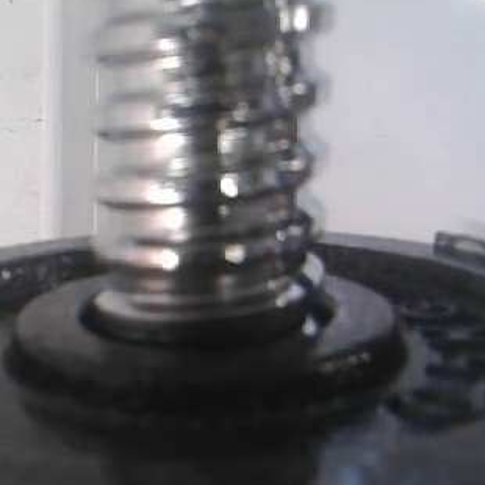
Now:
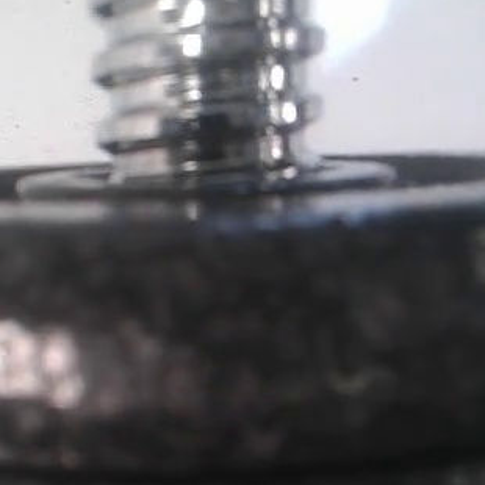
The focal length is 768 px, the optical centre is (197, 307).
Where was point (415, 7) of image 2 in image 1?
out of view
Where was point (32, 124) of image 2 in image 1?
out of view
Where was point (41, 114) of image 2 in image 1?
out of view
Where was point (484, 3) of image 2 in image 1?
out of view
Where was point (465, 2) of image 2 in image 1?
out of view
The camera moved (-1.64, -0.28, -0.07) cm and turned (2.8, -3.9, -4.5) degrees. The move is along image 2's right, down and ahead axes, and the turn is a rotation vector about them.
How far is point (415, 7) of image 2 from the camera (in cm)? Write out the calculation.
In image 1: out of view, so can't triangulate
Estimated depth ≈ 32.9 cm
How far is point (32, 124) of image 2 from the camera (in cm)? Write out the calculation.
In image 1: out of view, so can't triangulate
Estimated depth ≈ 31.0 cm
